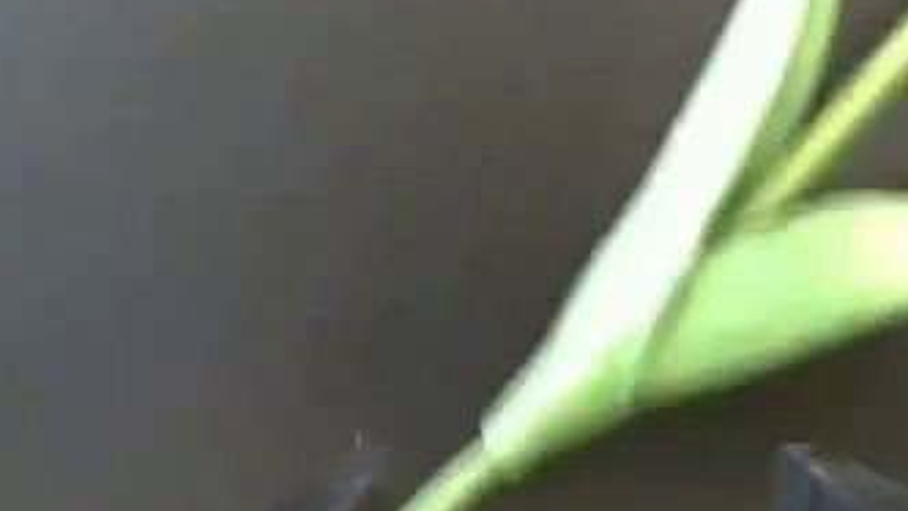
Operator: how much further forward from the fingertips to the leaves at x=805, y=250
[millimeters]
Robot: 24 millimetres
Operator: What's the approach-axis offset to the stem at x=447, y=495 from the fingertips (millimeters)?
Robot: 30 millimetres
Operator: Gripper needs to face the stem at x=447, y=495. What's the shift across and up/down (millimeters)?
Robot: 22 millimetres to the left; 20 millimetres down
